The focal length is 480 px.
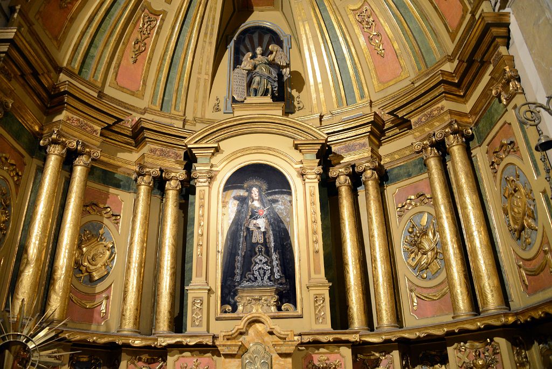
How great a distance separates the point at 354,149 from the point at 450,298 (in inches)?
130

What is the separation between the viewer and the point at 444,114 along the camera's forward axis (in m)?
8.35

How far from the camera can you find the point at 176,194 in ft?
30.6

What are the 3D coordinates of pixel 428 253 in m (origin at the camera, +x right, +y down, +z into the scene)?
(2.64, 1.20, 8.38)

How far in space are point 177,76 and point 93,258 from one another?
440 cm

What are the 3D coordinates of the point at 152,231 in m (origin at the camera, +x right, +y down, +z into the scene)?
(-2.34, 0.90, 9.20)

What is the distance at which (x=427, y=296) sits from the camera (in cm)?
818

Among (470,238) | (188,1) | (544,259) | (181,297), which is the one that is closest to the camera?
(544,259)

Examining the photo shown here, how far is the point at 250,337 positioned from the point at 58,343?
9.16ft

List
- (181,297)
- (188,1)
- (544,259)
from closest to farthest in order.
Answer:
(544,259) → (181,297) → (188,1)

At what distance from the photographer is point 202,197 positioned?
352 inches

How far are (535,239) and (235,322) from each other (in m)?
4.67

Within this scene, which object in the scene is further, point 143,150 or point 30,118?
point 143,150

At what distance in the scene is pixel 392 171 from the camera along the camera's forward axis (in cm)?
943

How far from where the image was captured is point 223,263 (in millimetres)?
8469

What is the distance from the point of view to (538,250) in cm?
643

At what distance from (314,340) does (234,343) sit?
1.38 metres

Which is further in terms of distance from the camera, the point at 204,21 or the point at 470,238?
the point at 204,21

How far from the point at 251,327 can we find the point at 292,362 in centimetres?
87

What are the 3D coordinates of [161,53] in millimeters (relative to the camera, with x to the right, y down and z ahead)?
(-2499, -2877, 10609)

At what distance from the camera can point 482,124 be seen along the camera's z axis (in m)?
7.99

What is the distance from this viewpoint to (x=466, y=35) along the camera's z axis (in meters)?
7.74
